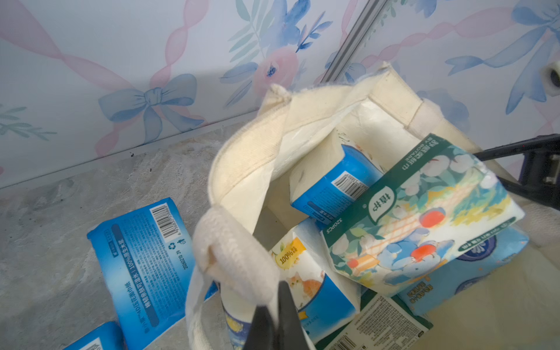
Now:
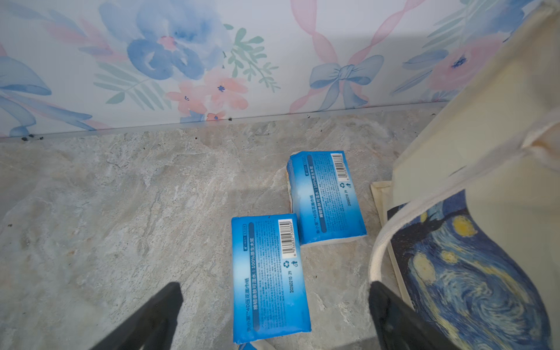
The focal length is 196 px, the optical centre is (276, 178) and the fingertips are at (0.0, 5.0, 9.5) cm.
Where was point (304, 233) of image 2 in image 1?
[128, 343]
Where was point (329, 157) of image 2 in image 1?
[147, 216]
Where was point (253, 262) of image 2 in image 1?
out of view
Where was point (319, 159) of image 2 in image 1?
[132, 224]
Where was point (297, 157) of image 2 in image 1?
[98, 233]
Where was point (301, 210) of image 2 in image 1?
[117, 310]
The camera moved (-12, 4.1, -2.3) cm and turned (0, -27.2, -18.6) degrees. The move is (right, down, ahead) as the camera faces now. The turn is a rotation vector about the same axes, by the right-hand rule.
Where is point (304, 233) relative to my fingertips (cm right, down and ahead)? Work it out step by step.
Match in image 1: (128, 343)
Lens distortion: small
Without the rotation = (128, 343) rotated by (0, 27.2, 18.6) degrees = (209, 275)
Shift in x = 209 - 304 = -95 px
Pixels from centre = 209 - 276 = -67 px
Depth = (focal length · move right - pixels from centre · move ahead) / shift = (196 · (-12) - (-67) · (-2.3)) / (-95) = (-2352 - 154.1) / (-95) = -2506.1 / (-95) = 26.4 cm
Right of the camera ≈ 3.8 cm
Down from the camera ≈ 7.0 cm
Offset = (right, down, depth) - fingertips = (3.8, 7.0, 26.4) - (0.0, 5.0, 9.5) = (3.8, 2.0, 16.9) cm
Is that point where the fingertips would close? no
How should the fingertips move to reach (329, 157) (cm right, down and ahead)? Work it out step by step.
Match in image 1: (147, 216)
Lens distortion: small
Without the rotation = (147, 216) rotated by (0, 27.2, 18.6) degrees = (249, 187)
Shift in x = 249 - 329 = -80 px
Pixels from centre = 249 - 276 = -27 px
Depth = (focal length · move right - pixels from centre · move ahead) / shift = (196 · (-12) - (-27) · (-2.3)) / (-80) = (-2352 - 62.1) / (-80) = -2414.1 / (-80) = 30.2 cm
Right of the camera ≈ 8.2 cm
Down from the camera ≈ -2.9 cm
Offset = (right, down, depth) - fingertips = (8.2, -2.9, 30.2) - (0.0, 5.0, 9.5) = (8.2, -7.9, 20.7) cm
Is that point where the fingertips would close? no
